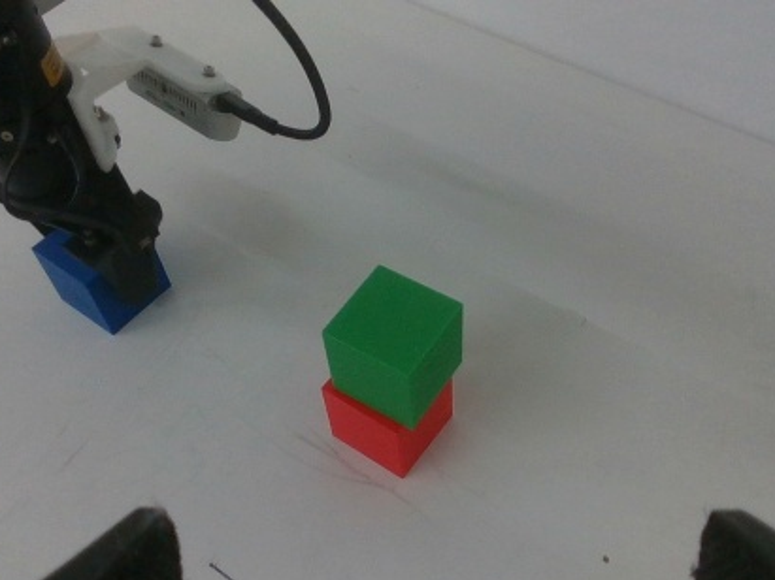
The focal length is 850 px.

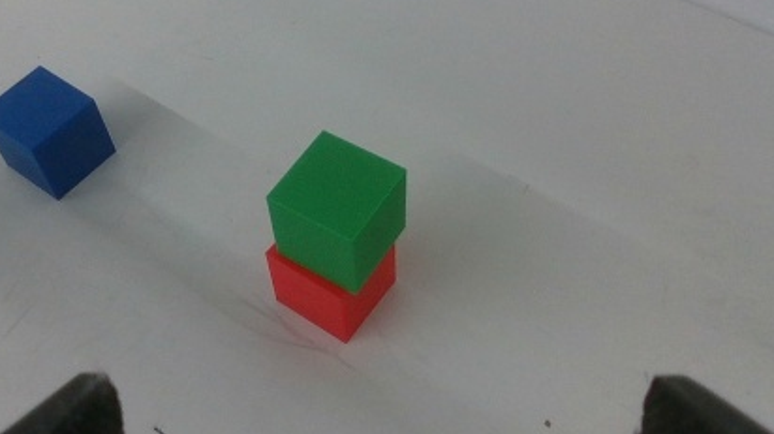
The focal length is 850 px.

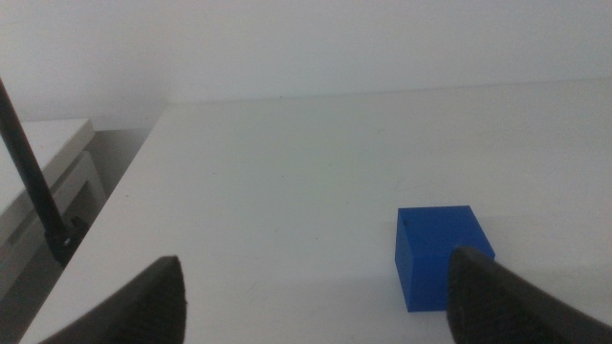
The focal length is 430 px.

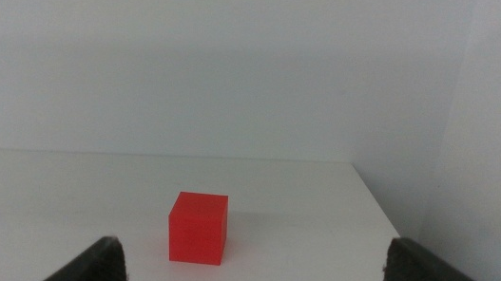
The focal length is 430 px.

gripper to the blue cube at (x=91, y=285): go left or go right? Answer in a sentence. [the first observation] To grasp the blue cube at (x=91, y=285), the jaws have to slide left.
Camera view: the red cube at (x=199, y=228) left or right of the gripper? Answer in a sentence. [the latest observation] The side of the gripper that the red cube at (x=199, y=228) is on is the left.
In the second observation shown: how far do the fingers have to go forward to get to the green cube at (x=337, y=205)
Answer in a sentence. The forward offset of the green cube at (x=337, y=205) from the gripper's fingertips along the tool axis is 27.8 centimetres.
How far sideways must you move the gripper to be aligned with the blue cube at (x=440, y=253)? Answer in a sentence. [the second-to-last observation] Lining my fingers up with the blue cube at (x=440, y=253) takes a sideways move of 8.0 centimetres to the right.
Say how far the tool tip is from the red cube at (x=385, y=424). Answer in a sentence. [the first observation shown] The distance from the fingertips to the red cube at (x=385, y=424) is 32.6 centimetres.
